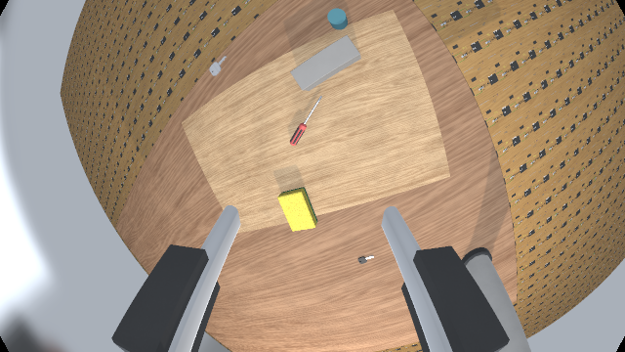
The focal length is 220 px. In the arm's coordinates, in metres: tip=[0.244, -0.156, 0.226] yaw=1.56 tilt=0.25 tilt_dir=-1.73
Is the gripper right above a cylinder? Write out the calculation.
Cylinder: at (337, 19)
Where the gripper would land: (350, 132)
Offset right in the image ≈ -0.025 m
Offset up in the image ≈ 0.205 m
Image right, in the arm's axes = (cos(yaw), sin(yaw)) = (cos(1.56), sin(1.56)) = (0.011, 1.000)
Image up, in the arm's axes = (-sin(yaw), cos(yaw)) = (-1.000, 0.011)
Move = offset right * image right + offset up * image up = -0.025 * (0.011, 1.000) + 0.205 * (-1.000, 0.011) = (-0.205, -0.023) m
Target = tip + move = (0.244, -0.156) + (-0.205, -0.023) = (0.039, -0.179) m
Distance to move = sqrt((-0.205)^2 + (-0.023)^2) = 0.206 m
Lined up (within 0.02 m)? 0.206 >= 0.02, so no
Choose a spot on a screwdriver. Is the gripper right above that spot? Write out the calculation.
Screwdriver: at (302, 127)
Where the gripper would land: (350, 132)
Offset right in the image ≈ -0.091 m
Offset up in the image ≈ 0.007 m
Image right, in the arm's axes = (cos(yaw), sin(yaw)) = (cos(1.56), sin(1.56)) = (0.011, 1.000)
Image up, in the arm's axes = (-sin(yaw), cos(yaw)) = (-1.000, 0.011)
Move = offset right * image right + offset up * image up = -0.091 * (0.011, 1.000) + 0.007 * (-1.000, 0.011) = (-0.008, -0.091) m
Target = tip + move = (0.244, -0.156) + (-0.008, -0.091) = (0.236, -0.247) m
Distance to move = sqrt((-0.008)^2 + (-0.091)^2) = 0.091 m
Lined up (within 0.02 m)? 0.091 >= 0.02, so no
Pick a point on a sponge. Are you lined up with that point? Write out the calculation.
Sponge: at (298, 209)
Where the gripper would land: (350, 132)
Offset right in the image ≈ -0.097 m
Offset up in the image ≈ -0.164 m
Image right, in the arm's axes = (cos(yaw), sin(yaw)) = (cos(1.56), sin(1.56)) = (0.011, 1.000)
Image up, in the arm's axes = (-sin(yaw), cos(yaw)) = (-1.000, 0.011)
Move = offset right * image right + offset up * image up = -0.097 * (0.011, 1.000) + (-0.164) * (-1.000, 0.011) = (0.163, -0.099) m
Target = tip + move = (0.244, -0.156) + (0.163, -0.099) = (0.407, -0.255) m
Distance to move = sqrt(0.163^2 + (-0.099)^2) = 0.191 m
Lined up (within 0.02 m)? 0.191 >= 0.02, so no
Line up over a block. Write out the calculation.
Block: at (326, 64)
Where the gripper would land: (350, 132)
Offset right in the image ≈ -0.040 m
Offset up in the image ≈ 0.121 m
Image right, in the arm's axes = (cos(yaw), sin(yaw)) = (cos(1.56), sin(1.56)) = (0.011, 1.000)
Image up, in the arm's axes = (-sin(yaw), cos(yaw)) = (-1.000, 0.011)
Move = offset right * image right + offset up * image up = -0.040 * (0.011, 1.000) + 0.121 * (-1.000, 0.011) = (-0.121, -0.039) m
Target = tip + move = (0.244, -0.156) + (-0.121, -0.039) = (0.123, -0.195) m
Distance to move = sqrt((-0.121)^2 + (-0.039)^2) = 0.127 m
Lined up already (within 0.02 m)? 0.127 >= 0.02, so no
